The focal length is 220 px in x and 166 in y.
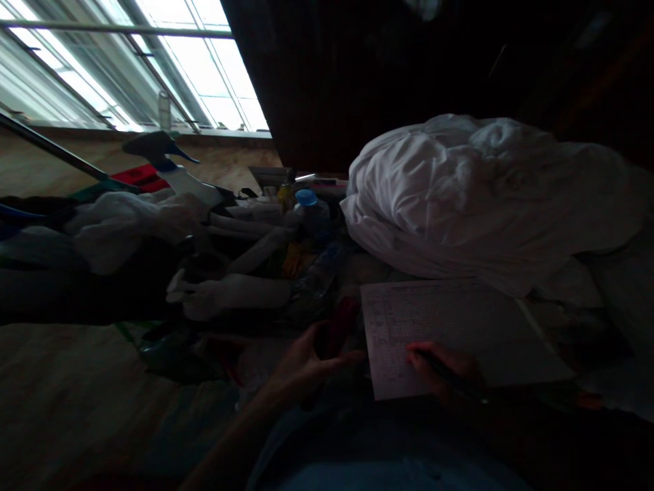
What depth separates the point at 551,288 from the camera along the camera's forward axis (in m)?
0.35

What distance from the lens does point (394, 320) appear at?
0.36m

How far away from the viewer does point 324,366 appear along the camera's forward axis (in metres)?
0.24

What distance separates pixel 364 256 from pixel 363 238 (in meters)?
0.10

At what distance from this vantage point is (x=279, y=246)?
474 millimetres

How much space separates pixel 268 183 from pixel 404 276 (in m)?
0.42

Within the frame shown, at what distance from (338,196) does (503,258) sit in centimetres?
40.7

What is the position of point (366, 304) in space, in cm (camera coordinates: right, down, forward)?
(7.3, 14.1, 38.6)

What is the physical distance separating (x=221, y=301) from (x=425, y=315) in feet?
1.12

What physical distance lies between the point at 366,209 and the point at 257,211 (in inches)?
9.06

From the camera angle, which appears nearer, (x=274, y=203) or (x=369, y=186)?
(x=369, y=186)

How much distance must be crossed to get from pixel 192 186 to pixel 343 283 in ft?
1.31

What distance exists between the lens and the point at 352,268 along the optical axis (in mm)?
466

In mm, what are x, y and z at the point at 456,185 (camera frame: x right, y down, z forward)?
(155, -96, 234)

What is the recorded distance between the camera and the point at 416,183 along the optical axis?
264 millimetres

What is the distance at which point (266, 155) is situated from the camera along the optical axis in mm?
3001

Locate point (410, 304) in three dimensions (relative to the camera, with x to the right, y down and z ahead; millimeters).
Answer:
(154, 145, 375)

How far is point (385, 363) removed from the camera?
31.5 cm

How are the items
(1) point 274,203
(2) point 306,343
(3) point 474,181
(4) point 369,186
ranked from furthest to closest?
(1) point 274,203 → (4) point 369,186 → (2) point 306,343 → (3) point 474,181

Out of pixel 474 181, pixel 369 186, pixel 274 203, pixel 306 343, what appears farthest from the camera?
pixel 274 203

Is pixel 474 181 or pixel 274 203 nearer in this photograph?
pixel 474 181

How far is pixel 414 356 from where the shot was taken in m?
0.28
